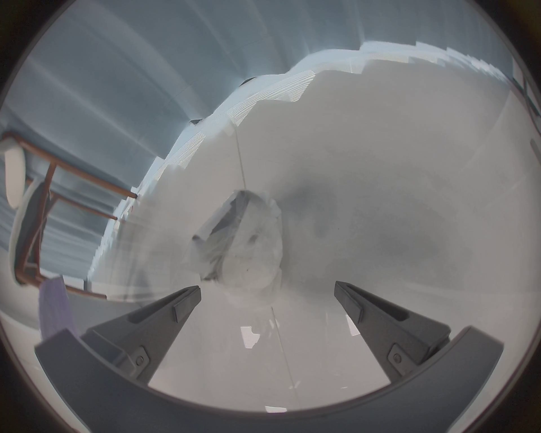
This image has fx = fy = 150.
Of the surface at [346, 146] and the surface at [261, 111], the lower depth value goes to the surface at [346, 146].
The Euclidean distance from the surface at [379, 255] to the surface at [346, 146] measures 12 centimeters.
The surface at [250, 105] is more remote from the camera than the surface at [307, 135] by 9 centimeters.
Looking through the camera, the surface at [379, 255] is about 11 centimeters away.
